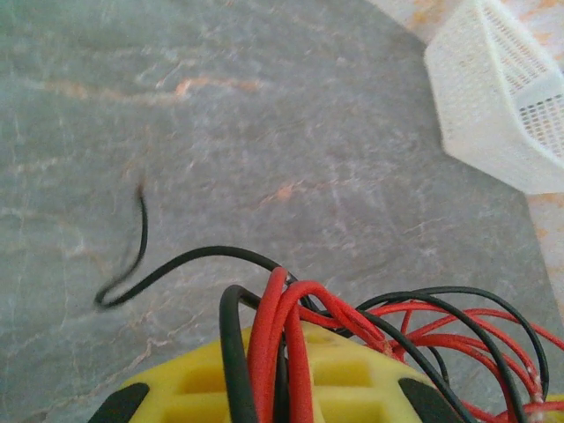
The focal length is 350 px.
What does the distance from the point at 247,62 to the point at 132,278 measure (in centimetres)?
21.4

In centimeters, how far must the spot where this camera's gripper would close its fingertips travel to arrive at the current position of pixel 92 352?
13.6

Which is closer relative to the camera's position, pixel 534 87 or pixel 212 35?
pixel 212 35

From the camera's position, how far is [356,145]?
1.217 feet

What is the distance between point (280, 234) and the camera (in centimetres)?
27.5

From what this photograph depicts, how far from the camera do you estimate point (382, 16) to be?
0.51 m

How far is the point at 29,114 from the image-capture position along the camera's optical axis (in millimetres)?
196

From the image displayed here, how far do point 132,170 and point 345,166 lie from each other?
0.680ft

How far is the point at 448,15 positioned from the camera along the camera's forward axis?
0.53 meters

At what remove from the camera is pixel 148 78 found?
0.811 feet

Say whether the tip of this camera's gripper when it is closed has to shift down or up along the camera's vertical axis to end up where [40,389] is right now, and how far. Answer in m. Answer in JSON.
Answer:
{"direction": "down", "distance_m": 0.050}

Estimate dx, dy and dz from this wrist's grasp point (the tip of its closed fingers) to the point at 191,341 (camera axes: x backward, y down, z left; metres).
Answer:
(-0.117, 0.044, 0.054)

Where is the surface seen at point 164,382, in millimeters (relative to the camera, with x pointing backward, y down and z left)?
(-63, 31, 21)

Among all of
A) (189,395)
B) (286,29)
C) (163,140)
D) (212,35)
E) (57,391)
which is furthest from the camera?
(286,29)

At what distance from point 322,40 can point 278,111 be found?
0.463 feet

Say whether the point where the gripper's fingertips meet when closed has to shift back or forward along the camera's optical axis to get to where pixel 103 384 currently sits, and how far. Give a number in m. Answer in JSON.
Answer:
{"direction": "forward", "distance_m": 0.084}

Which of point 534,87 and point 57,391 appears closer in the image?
point 57,391

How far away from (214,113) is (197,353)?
229mm

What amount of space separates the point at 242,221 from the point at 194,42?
0.15 metres

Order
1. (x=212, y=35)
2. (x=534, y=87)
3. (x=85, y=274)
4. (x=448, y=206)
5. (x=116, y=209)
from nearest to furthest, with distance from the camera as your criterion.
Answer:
(x=85, y=274), (x=116, y=209), (x=212, y=35), (x=448, y=206), (x=534, y=87)

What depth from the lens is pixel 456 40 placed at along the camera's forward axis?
0.47m

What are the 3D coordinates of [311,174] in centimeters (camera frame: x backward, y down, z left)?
(-31.6, -3.4, -3.1)

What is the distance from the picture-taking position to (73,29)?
226 mm

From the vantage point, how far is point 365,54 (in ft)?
1.45

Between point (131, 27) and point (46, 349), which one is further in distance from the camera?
point (131, 27)

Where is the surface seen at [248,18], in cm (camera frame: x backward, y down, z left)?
(-33.0, -18.6, 2.8)

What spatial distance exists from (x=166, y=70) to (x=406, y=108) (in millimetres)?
329
